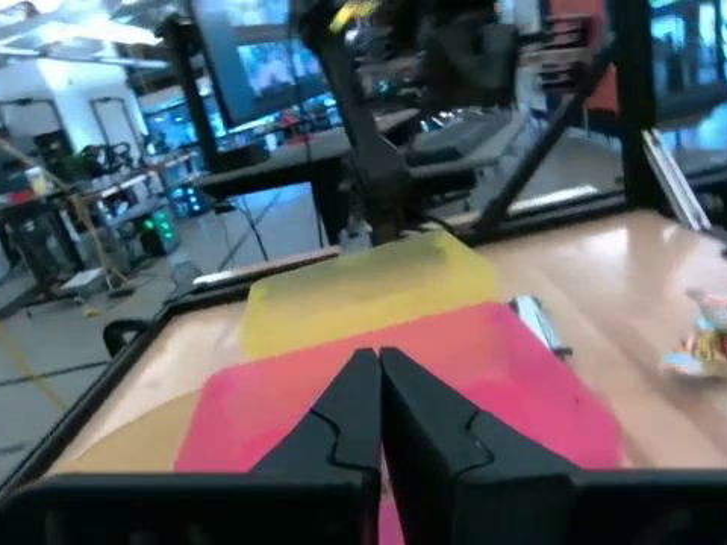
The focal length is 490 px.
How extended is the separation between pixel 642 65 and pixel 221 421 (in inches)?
26.04

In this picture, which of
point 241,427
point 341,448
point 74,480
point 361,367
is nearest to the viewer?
point 74,480

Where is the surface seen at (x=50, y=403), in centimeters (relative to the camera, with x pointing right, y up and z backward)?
(-174.5, -73.1, -259.0)

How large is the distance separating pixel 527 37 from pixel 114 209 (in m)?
5.020

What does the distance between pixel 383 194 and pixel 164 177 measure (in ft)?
16.187

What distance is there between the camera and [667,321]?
452 mm

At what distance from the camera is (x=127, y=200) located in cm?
474.5

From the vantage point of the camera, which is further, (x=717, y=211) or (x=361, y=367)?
(x=717, y=211)

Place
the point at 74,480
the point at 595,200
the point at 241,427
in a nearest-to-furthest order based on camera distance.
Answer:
the point at 74,480 < the point at 241,427 < the point at 595,200

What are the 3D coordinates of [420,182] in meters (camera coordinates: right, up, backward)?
(0.120, 0.194, -1.075)

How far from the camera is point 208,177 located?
1323mm

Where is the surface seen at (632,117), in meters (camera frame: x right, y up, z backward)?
(0.358, 0.208, -0.681)

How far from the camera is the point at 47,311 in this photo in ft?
14.125

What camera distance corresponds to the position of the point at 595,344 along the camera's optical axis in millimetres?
444

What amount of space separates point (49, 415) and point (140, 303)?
4.561 ft

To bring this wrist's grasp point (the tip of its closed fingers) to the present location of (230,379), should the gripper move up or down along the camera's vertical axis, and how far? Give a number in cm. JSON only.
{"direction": "down", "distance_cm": 7.0}

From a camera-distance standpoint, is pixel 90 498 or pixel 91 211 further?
pixel 91 211

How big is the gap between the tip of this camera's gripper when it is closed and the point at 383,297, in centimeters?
47.4

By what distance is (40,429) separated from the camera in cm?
234.9

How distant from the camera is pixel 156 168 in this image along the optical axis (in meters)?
5.026

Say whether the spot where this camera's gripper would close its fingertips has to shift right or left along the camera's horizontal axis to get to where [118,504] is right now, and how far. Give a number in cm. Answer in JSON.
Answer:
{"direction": "left", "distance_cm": 2.0}

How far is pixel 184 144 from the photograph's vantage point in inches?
203.33

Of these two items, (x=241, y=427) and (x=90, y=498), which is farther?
(x=241, y=427)

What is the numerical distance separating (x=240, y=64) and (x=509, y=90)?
98.0 cm

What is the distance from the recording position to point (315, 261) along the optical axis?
2.750 feet

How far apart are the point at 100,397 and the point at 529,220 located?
635 mm

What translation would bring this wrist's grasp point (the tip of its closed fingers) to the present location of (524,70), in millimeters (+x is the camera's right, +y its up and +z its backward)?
(125, 181, -290)
